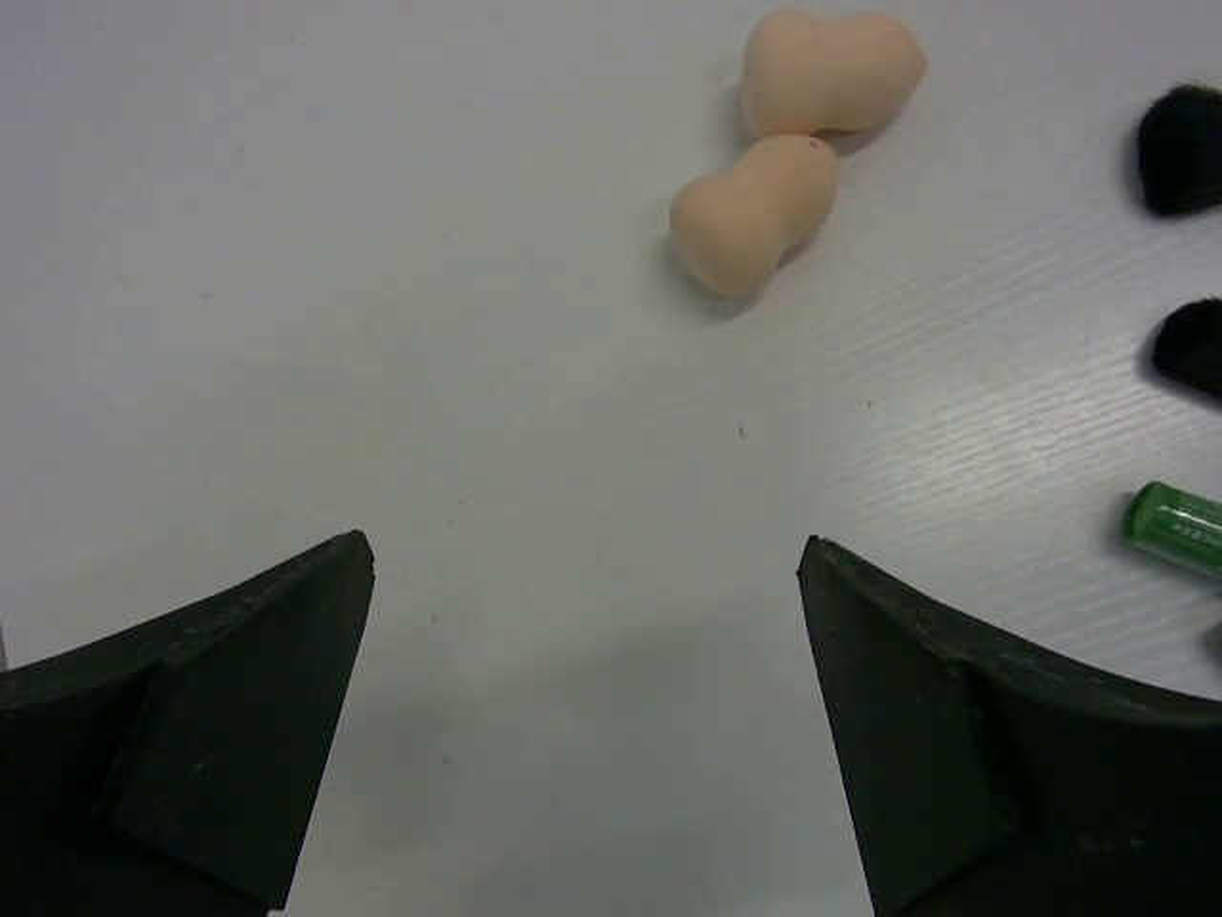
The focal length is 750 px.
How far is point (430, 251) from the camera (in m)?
0.28
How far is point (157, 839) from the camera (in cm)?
8.1
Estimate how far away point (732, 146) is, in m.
0.26
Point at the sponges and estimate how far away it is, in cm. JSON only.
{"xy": [758, 213], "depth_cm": 22.2}
